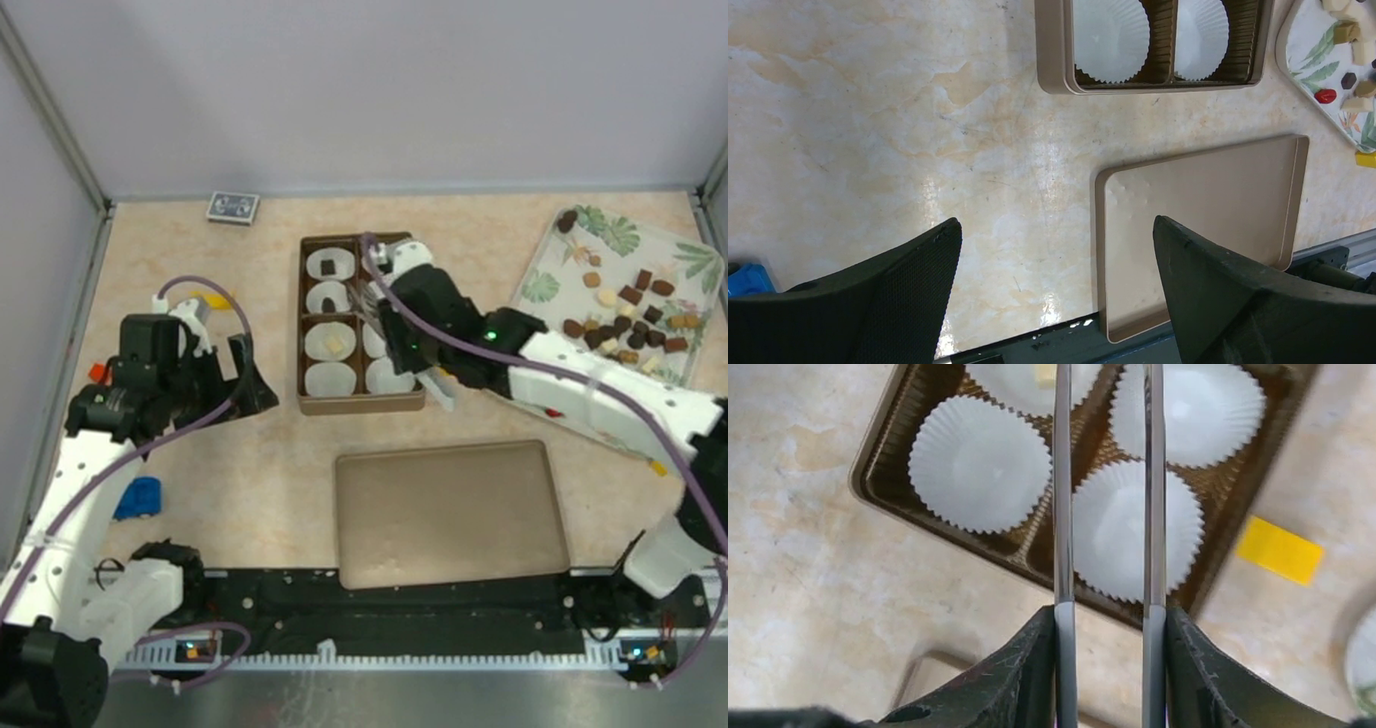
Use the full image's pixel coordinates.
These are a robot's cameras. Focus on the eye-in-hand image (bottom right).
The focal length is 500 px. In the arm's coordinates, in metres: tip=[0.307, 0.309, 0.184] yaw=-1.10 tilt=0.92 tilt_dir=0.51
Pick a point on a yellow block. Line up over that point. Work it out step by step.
Yellow block: at (1281, 550)
Going straight down, the gripper lands at: (1129, 596)
Error right in the picture: about 0.086 m
Error up in the picture: about 0.026 m
Picture right, in the arm's axes = (cos(yaw), sin(yaw)) = (cos(-1.10), sin(-1.10)) = (0.454, -0.891)
Picture up, in the arm's axes = (-sin(yaw), cos(yaw)) = (0.891, 0.454)
Move = error right * picture right + error up * picture up = 0.086 * (0.454, -0.891) + 0.026 * (0.891, 0.454) = (0.062, -0.065) m
Goal = tip + move = (0.307, 0.309) + (0.062, -0.065) = (0.369, 0.244) m
Distance to move = sqrt(0.062^2 + (-0.065)^2) = 0.090 m
Lined up already (within 0.02 m)? 0.090 >= 0.02, so no
